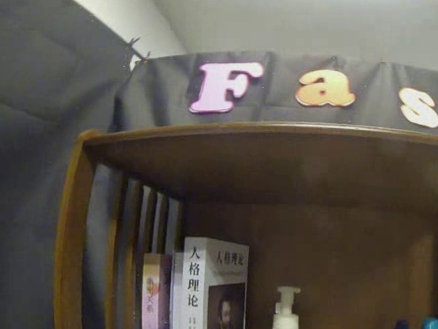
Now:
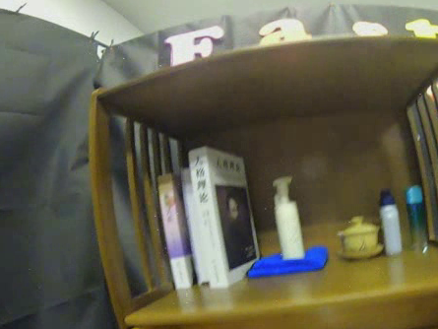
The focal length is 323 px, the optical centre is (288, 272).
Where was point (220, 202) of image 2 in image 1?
[212, 306]
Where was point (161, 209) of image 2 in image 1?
[142, 293]
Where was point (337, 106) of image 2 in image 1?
[373, 203]
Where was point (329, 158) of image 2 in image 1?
[347, 260]
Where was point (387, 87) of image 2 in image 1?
[437, 195]
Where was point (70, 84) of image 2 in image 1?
[90, 93]
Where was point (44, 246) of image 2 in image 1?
[16, 274]
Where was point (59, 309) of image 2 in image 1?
out of view
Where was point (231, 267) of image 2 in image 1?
out of view
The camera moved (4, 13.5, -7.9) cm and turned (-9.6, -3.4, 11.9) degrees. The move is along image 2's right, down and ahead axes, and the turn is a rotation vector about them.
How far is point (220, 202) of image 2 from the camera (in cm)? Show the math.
In image 1: (212, 306)
Lens distortion: too large to triangulate
Estimated depth ~ 52.6 cm
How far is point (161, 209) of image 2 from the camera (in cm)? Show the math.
In image 1: (142, 293)
Lens distortion: too large to triangulate
Estimated depth ~ 54.4 cm
